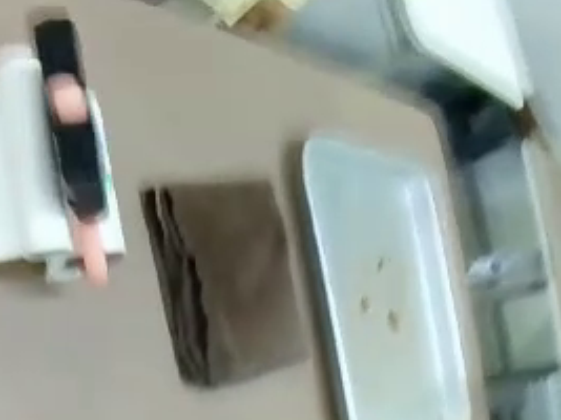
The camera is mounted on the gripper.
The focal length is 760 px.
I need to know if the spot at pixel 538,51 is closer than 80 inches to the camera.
no
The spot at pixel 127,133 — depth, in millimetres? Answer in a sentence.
The range from the camera to the spot at pixel 127,133 is 580 millimetres.
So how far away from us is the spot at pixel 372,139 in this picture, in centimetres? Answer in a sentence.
Looking through the camera, the spot at pixel 372,139 is about 94.1 centimetres away.
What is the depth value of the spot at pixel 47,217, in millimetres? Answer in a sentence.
From where the picture was taken, the spot at pixel 47,217 is about 378 millimetres away.
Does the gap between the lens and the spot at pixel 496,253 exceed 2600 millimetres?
yes
